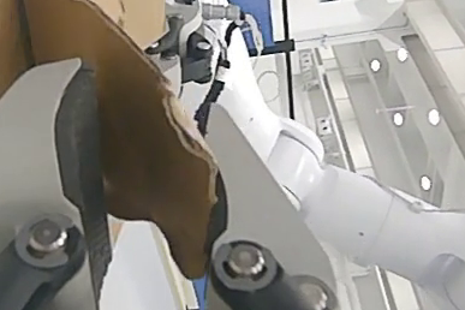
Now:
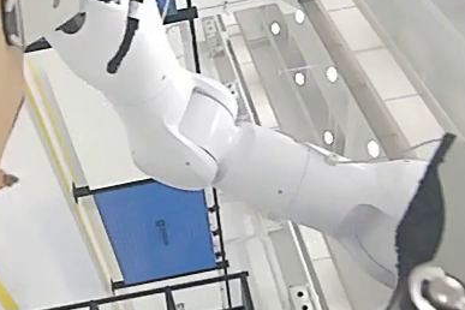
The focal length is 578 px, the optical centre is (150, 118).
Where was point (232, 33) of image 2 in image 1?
[329, 67]
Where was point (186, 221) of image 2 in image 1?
hidden
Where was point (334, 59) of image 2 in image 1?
[438, 101]
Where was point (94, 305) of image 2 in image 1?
out of view
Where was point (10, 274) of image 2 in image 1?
hidden
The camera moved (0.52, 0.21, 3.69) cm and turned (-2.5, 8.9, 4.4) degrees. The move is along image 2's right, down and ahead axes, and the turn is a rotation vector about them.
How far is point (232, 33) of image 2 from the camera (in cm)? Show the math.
In image 1: (329, 67)
Lens distortion: small
Corrected for the turn = (329, 67) rotated by (2.5, -8.9, -4.4) degrees = (230, 34)
Disparity in x = 230 - 232 = -2 px, too small to triangulate
Estimated depth: about 676.0 cm
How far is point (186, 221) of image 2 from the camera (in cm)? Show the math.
In image 1: hidden, so can't triangulate
Estimated depth: about 442.3 cm
